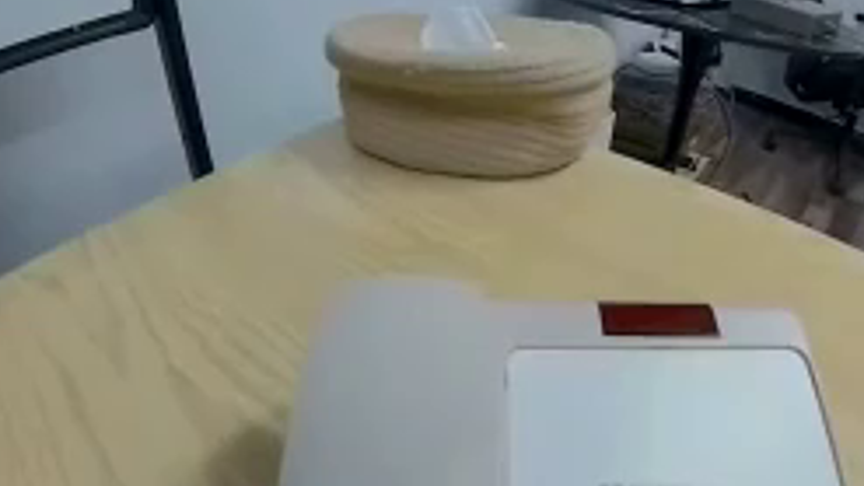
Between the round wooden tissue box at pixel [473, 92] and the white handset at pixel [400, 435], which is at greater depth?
the round wooden tissue box
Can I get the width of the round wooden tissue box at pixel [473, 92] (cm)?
8.7 cm
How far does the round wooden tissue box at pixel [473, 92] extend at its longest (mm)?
188 mm
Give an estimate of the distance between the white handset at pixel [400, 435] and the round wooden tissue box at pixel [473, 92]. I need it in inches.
10.3 in
